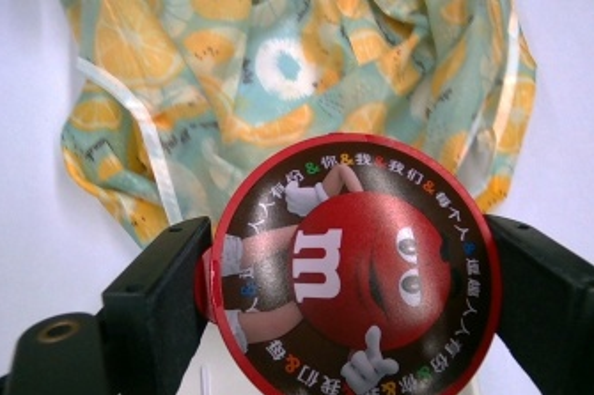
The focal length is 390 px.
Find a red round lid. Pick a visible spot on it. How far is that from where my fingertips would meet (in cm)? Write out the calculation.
Where the fingertips would meet: at (341, 234), depth ≈ 11.2 cm
Red round lid: at (355, 286), depth ≈ 8.4 cm
Ahead = object depth − fingertip depth = 8.4 − 11.2 = -2.8 cm
Right of the fingertips ≈ 0.1 cm
Down from the fingertips ≈ 0.9 cm
Total distance = √(ahead² + right² + down²) = √((-2.8)² + 0.1² + 0.9²) = 2.9 cm
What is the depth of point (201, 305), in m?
0.09
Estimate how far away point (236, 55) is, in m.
0.24
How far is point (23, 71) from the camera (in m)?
0.22
